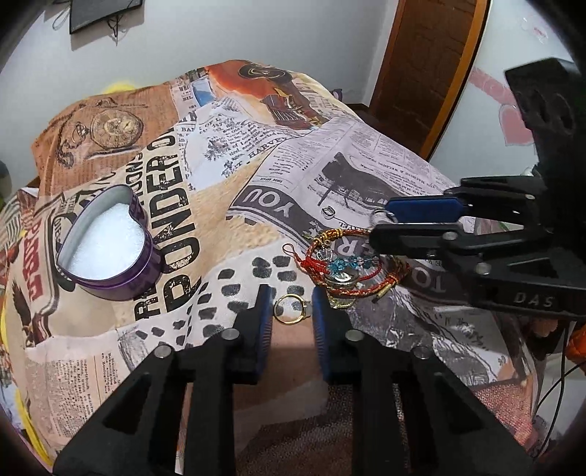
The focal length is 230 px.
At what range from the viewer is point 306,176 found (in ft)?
0.63

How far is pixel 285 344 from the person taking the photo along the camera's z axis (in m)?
0.10

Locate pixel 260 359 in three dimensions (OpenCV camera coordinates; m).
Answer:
(-0.012, 0.045, 0.073)

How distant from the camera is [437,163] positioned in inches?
40.81

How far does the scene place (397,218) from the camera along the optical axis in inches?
5.75

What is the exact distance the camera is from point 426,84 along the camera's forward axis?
1.25 m

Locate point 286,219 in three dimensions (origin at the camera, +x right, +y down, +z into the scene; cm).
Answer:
(-0.5, -1.2, 15.5)

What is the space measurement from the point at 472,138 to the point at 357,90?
1349 millimetres

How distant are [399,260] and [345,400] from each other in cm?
9.7

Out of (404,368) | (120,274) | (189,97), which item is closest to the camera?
(404,368)

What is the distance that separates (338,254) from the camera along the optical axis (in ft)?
0.48

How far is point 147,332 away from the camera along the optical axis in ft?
0.41

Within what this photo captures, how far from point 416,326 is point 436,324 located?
0.045 ft

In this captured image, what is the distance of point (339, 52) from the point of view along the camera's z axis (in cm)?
131.3

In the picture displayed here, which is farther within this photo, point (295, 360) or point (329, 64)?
point (329, 64)

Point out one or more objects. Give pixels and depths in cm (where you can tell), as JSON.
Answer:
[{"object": "purple heart-shaped tin", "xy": [110, 249], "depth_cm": 13.9}, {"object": "wooden door", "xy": [429, 66], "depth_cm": 113.5}, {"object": "gold ring", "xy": [291, 309]}, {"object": "newspaper-print cloth", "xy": [256, 176], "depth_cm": 19.3}]

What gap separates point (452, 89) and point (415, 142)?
909 mm

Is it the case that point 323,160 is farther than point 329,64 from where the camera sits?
No
